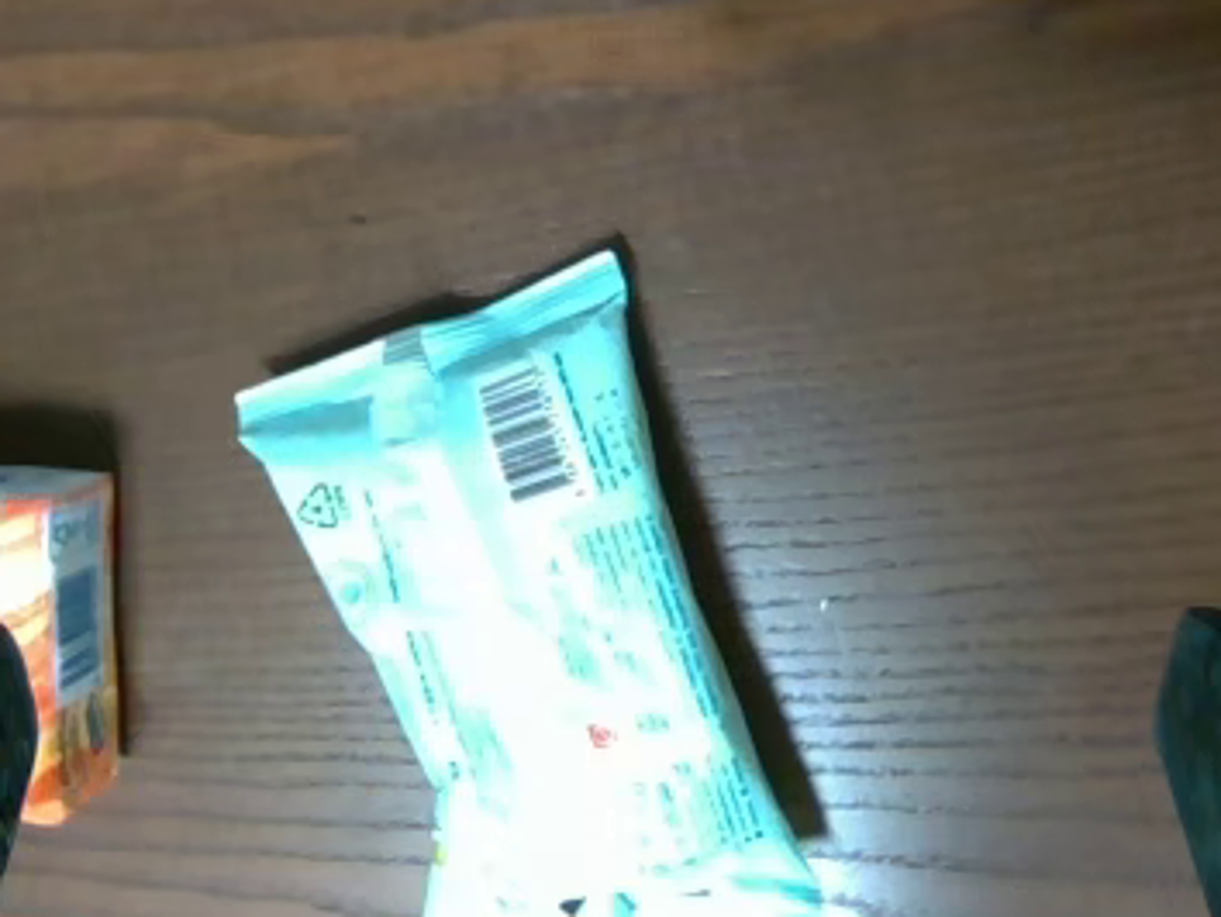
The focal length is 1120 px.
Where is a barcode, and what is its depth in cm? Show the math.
Pixel: (512, 398)
Edge pixels: (506, 377), (544, 491)
Apparent size = sqrt((544 - 506)^2 + (491 - 377)^2) = 120 px
Actual size ≈ 2.3 cm
Depth = focal length * actual size / apparent size = 1120 * 2.3 / 120 = 21.5 cm
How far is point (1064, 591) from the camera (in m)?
0.209
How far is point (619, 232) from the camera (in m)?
0.222
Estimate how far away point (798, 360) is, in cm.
21.7
